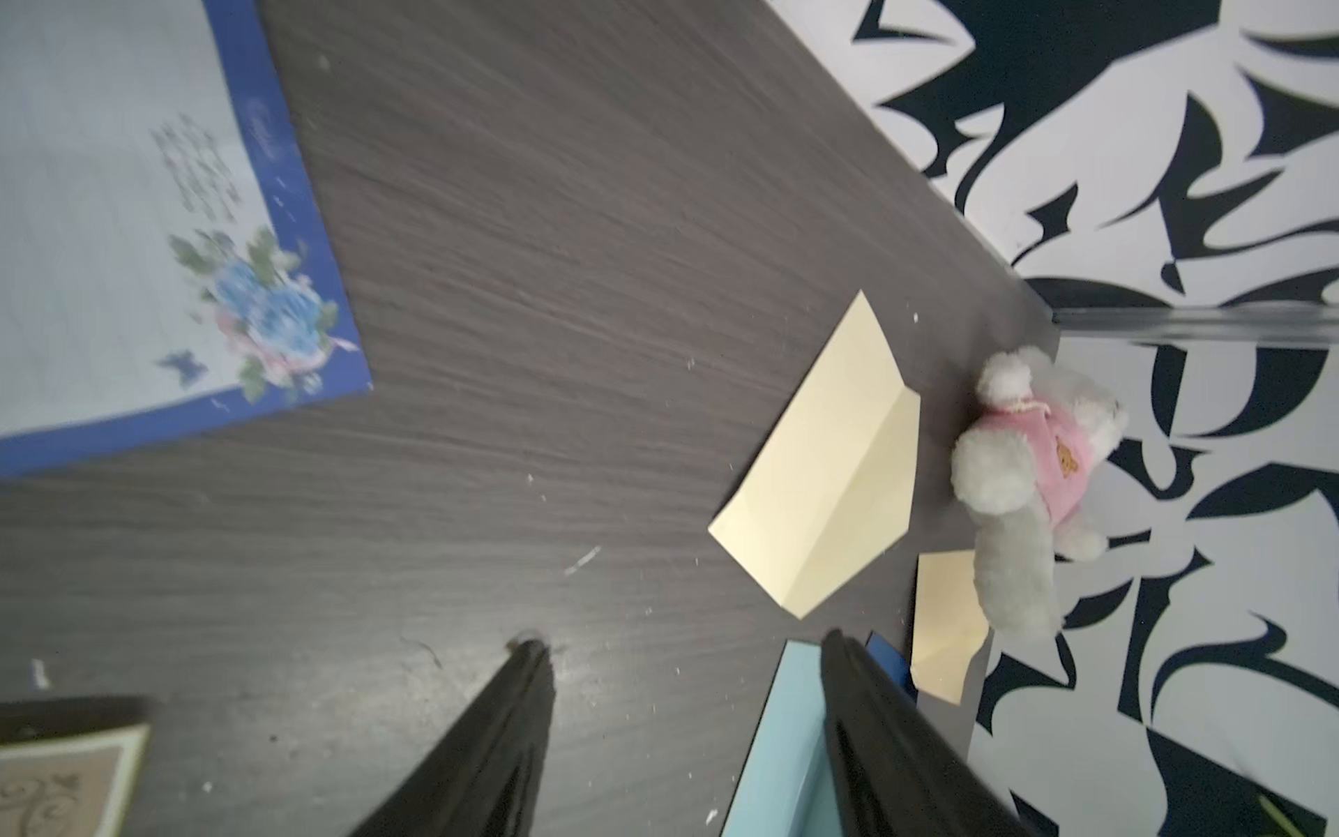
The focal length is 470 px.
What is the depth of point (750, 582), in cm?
34.1
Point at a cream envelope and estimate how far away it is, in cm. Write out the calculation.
Location: (816, 513)
Opposite edges: (767, 591), (902, 380)
Apparent span = √((902 − 767)² + (591 − 380)²) = 250 px
True span ≈ 21.9 cm
Distance = focal length × true span / apparent span = 470 × 21.9 / 250 = 41.2 cm
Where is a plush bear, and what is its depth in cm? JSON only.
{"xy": [1053, 423], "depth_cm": 49.1}
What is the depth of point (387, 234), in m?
0.185
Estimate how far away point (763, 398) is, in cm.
32.7
